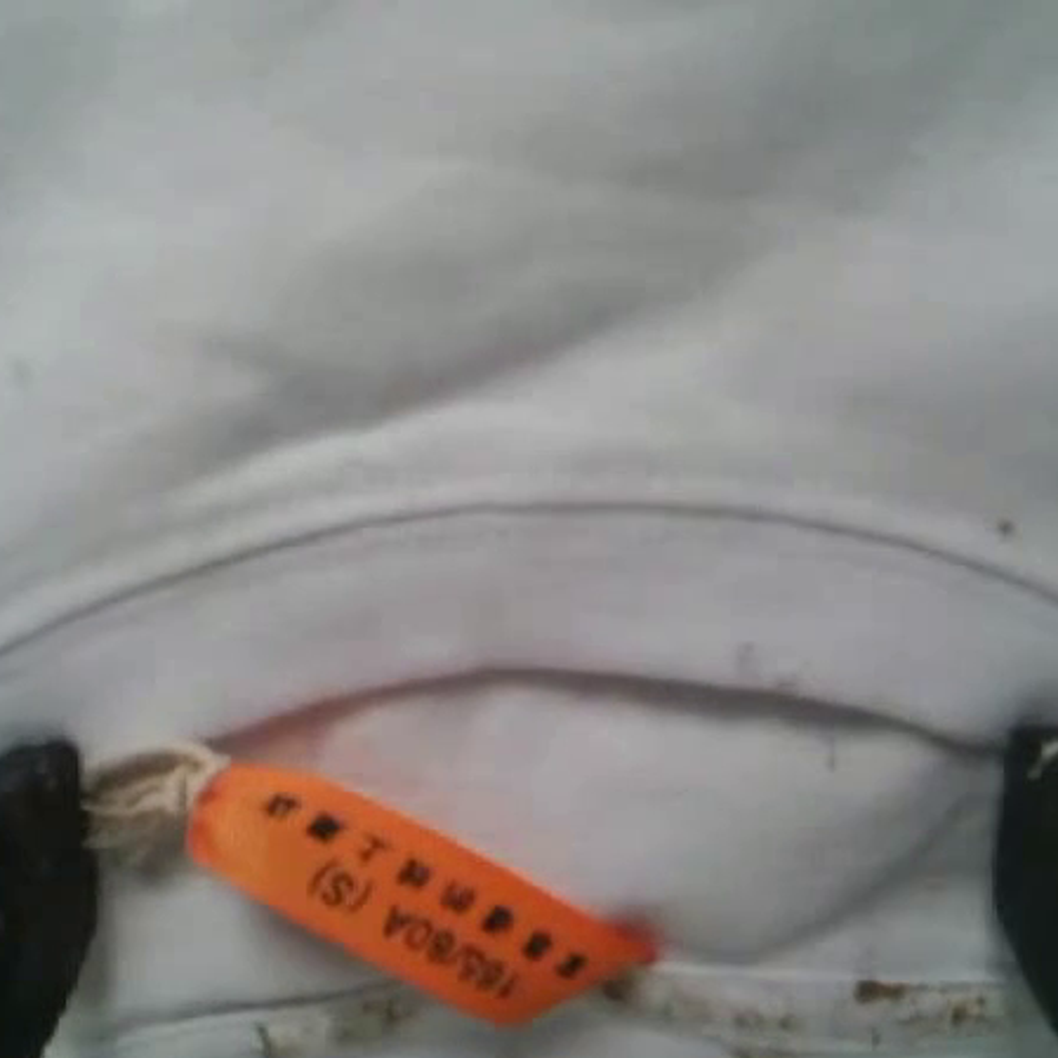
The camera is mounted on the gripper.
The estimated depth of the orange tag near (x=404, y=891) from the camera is 111 mm.
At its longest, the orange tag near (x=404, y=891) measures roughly 45 mm.
